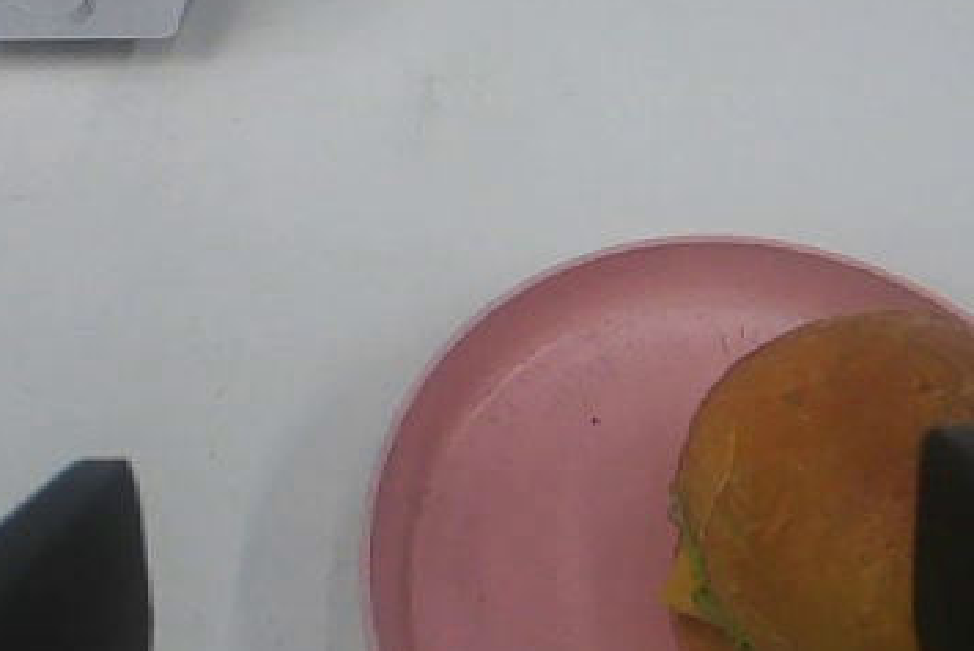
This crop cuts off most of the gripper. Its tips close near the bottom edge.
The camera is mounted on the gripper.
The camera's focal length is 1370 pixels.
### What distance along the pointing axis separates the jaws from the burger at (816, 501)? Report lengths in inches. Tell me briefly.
Looks like 6.2 inches.

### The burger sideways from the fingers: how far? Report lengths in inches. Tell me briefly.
2.5 inches to the right or so.

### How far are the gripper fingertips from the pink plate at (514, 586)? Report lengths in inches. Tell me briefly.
approx 10.9 inches

